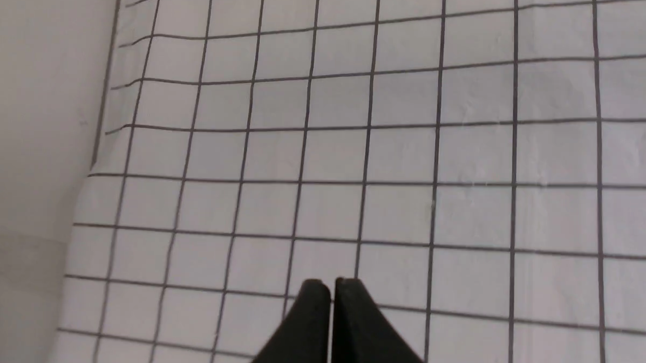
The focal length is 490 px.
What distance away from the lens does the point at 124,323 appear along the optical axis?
1.170 feet

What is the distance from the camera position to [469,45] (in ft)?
1.087

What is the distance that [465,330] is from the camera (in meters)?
0.289

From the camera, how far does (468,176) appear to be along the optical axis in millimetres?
311

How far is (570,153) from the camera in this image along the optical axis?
29.5cm

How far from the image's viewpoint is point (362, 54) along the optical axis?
354 millimetres

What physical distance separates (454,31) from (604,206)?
14.8cm

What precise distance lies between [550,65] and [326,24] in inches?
6.27

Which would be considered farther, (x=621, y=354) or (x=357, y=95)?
(x=357, y=95)

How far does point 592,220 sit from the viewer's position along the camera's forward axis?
0.927 feet

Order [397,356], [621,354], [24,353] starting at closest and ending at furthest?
[397,356] < [621,354] < [24,353]

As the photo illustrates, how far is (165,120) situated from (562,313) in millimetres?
311

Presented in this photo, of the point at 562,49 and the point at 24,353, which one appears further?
the point at 24,353

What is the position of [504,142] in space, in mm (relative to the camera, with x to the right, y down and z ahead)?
(115, -25, 309)

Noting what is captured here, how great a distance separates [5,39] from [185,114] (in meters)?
0.202

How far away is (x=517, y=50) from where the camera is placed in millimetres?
321

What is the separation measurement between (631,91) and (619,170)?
0.050 m

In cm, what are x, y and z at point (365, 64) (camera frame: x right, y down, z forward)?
(3.0, -8.4, 35.1)

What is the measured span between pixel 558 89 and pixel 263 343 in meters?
0.250

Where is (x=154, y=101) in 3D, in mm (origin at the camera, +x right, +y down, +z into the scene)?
(-137, -65, 399)

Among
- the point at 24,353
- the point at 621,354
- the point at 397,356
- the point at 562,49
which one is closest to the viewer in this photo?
the point at 397,356

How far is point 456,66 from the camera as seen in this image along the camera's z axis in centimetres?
33.1

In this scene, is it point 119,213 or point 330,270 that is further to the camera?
point 119,213
